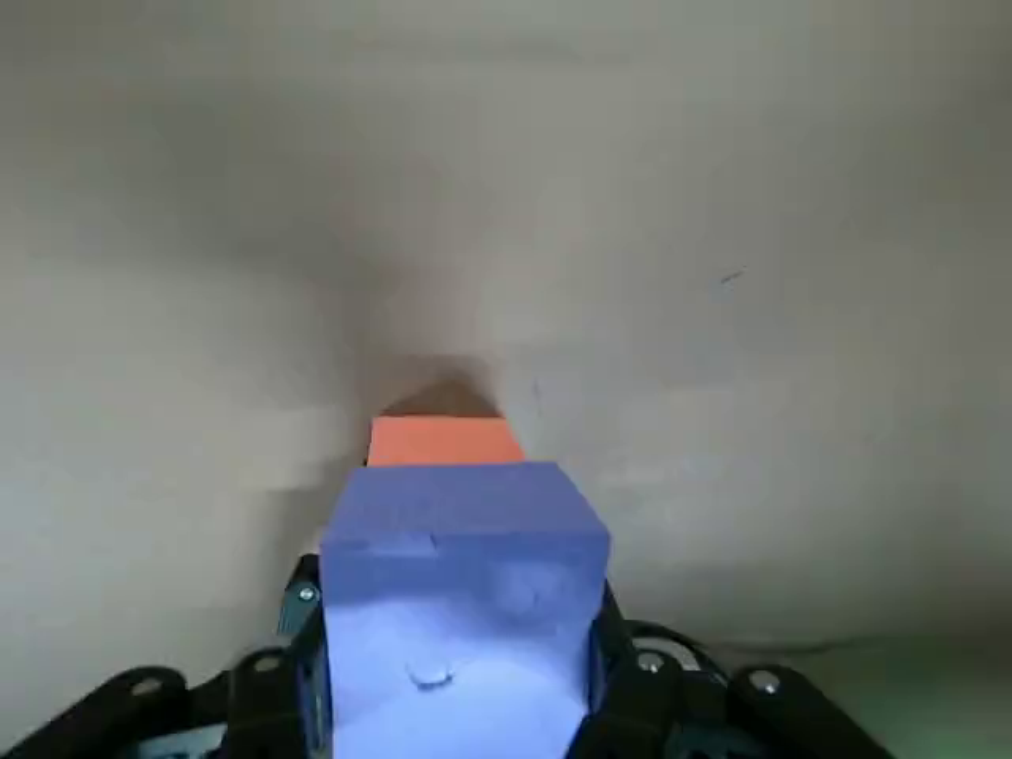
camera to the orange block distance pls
22.7 centimetres
